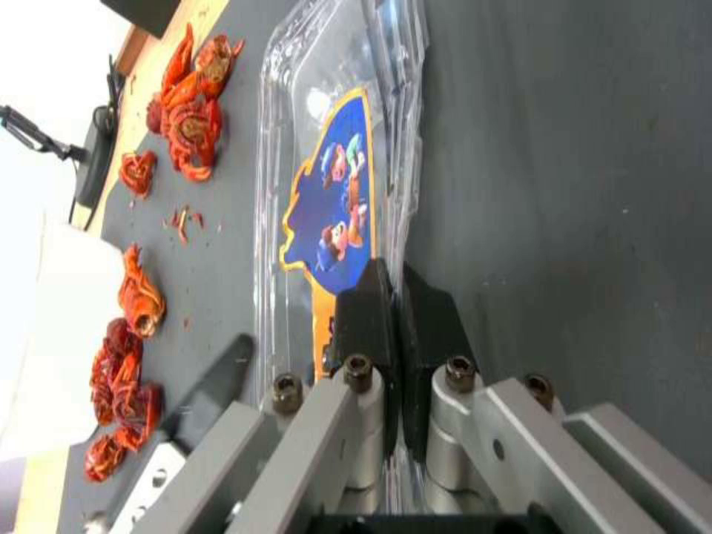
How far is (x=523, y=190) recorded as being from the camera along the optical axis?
13.3 centimetres

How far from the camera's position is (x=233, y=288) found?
0.871ft

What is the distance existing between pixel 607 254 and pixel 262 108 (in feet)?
0.782

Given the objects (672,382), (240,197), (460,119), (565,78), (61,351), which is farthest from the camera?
(61,351)

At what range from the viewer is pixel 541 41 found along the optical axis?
0.138 metres

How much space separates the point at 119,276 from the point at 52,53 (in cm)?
46.5

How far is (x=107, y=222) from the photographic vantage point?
22.05 inches

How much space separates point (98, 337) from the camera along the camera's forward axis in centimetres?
39.0

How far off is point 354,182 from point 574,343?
94 mm

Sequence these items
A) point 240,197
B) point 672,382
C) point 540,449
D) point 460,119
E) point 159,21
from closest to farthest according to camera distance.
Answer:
1. point 540,449
2. point 672,382
3. point 460,119
4. point 240,197
5. point 159,21

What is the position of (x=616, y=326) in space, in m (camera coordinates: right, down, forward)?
(0.078, 0.012, 0.107)

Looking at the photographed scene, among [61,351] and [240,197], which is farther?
[61,351]

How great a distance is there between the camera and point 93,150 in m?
0.638

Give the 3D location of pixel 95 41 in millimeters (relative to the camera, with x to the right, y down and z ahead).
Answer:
(-461, -305, 631)

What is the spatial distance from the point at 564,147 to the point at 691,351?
2.33 inches

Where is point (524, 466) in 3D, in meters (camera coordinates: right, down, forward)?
(0.031, 0.027, 0.067)

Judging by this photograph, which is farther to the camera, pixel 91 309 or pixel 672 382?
pixel 91 309

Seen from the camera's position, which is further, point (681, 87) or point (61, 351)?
point (61, 351)

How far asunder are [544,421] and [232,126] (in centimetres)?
30.4

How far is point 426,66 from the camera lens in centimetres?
17.5

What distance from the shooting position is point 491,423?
7.5cm

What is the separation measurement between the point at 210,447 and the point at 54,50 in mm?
849

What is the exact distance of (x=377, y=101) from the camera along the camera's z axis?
0.158 m
